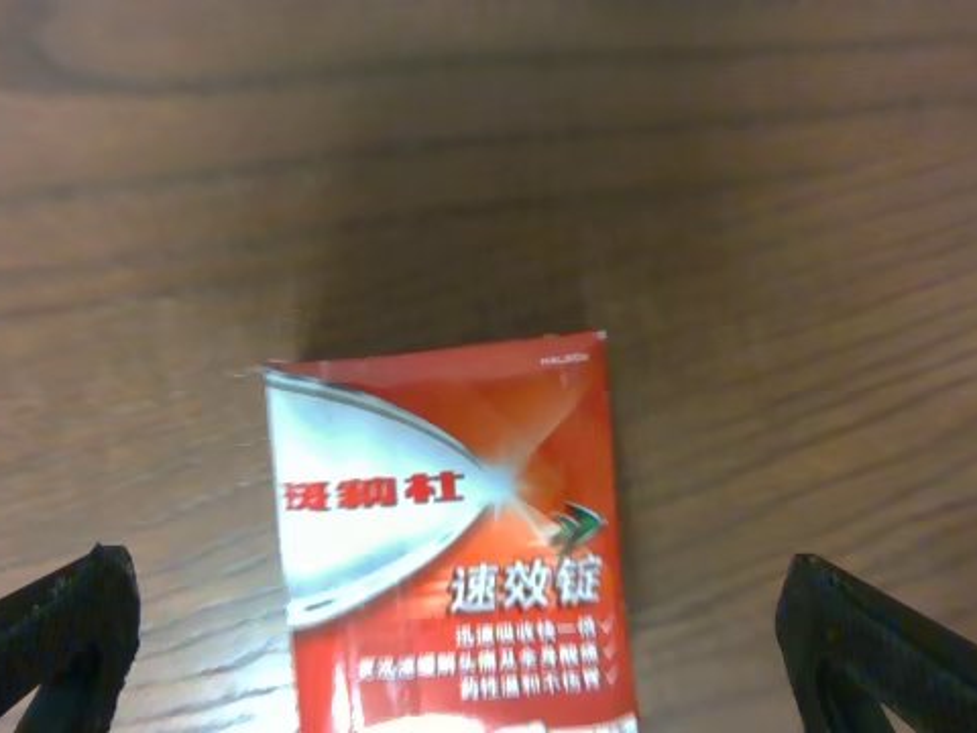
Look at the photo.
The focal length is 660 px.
Compute the distance along the gripper's forward axis from the finger tips to the packet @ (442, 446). Give it in cm. A rough figure will do. 4 centimeters
